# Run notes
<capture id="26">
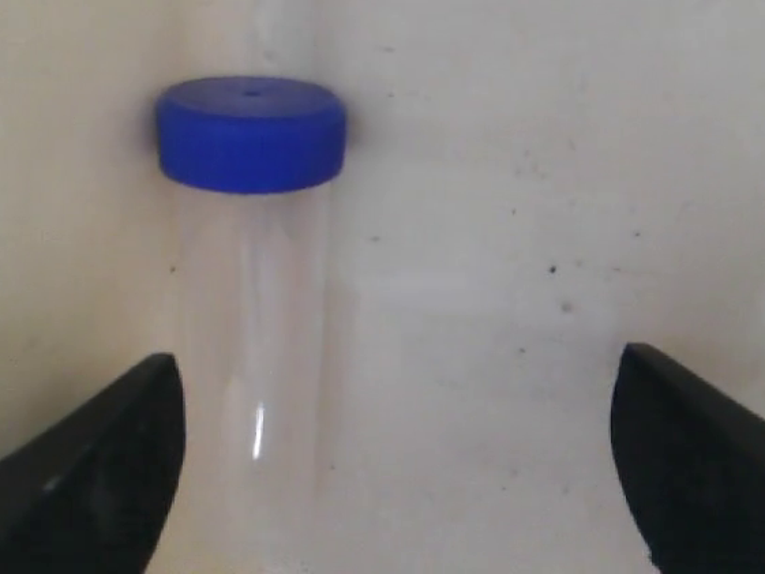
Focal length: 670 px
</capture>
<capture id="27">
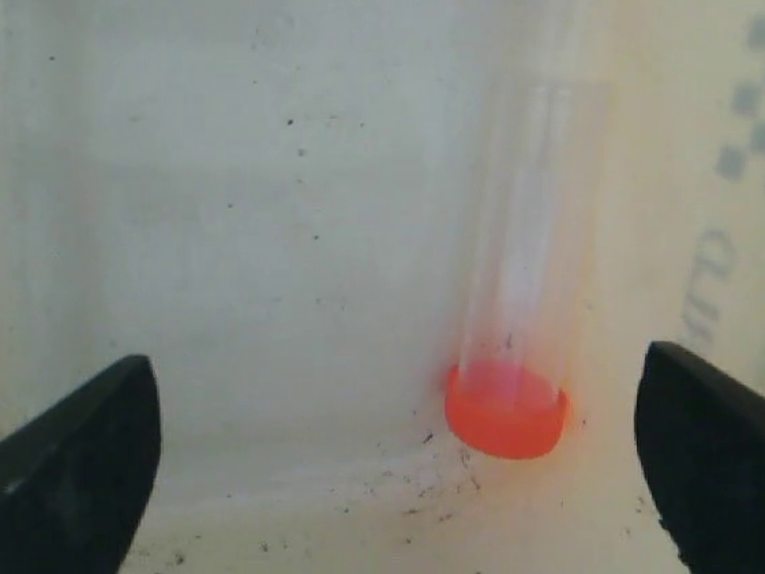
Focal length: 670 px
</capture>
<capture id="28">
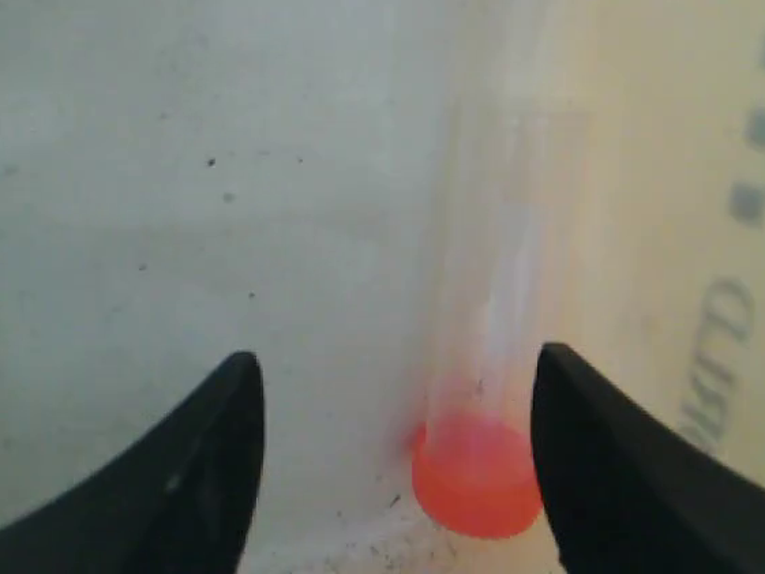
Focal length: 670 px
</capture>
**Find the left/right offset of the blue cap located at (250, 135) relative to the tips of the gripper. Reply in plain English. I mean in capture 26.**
Seen from the wrist camera, the blue cap located at (250, 135) is offset from the fingertips by 24 millimeters to the left.

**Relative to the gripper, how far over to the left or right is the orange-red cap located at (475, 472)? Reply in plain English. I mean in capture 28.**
Seen from the wrist camera, the orange-red cap located at (475, 472) is offset from the fingertips by 20 millimeters to the right.

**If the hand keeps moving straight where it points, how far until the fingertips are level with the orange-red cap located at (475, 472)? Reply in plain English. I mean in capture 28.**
For the fingertips to be even with the orange-red cap located at (475, 472), the arm must advance 34 millimeters.

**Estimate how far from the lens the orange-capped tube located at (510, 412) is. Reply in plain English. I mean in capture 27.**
Seen from the camera, the orange-capped tube located at (510, 412) lies at a depth of 191 millimeters.

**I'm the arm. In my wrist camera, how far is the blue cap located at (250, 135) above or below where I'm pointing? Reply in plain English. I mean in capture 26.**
To line the gripper up with the blue cap located at (250, 135) in its own frame, it must move 46 millimeters up.

